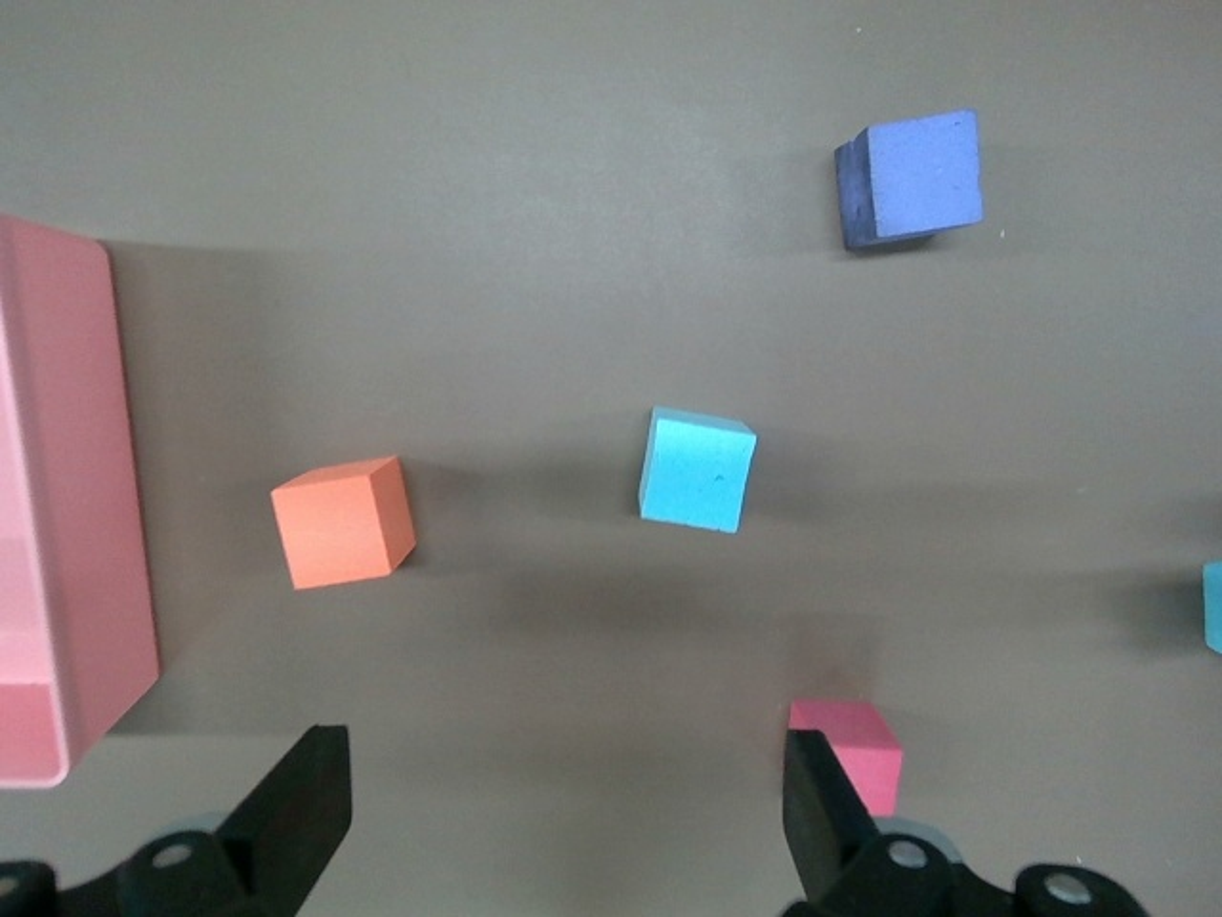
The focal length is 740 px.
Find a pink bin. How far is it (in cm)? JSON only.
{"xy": [79, 640], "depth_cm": 42.7}
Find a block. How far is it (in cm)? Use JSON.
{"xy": [697, 453], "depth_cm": 42.9}
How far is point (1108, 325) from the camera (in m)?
0.47
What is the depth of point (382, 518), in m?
0.44
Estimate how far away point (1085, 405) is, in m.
0.48
